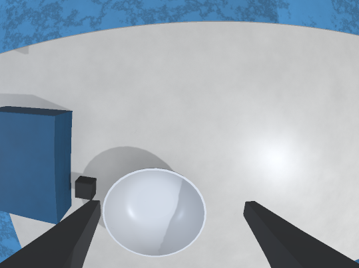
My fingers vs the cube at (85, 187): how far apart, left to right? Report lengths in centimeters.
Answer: 12.1cm to the left
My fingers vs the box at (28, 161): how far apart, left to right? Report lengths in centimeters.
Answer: 19.4cm to the left
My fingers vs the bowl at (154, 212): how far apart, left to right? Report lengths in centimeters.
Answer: 1.2cm to the left
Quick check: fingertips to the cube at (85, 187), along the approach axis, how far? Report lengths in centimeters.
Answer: 22.7cm
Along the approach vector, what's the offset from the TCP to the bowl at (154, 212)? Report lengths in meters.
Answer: 0.249m
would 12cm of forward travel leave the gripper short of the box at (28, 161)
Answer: Yep
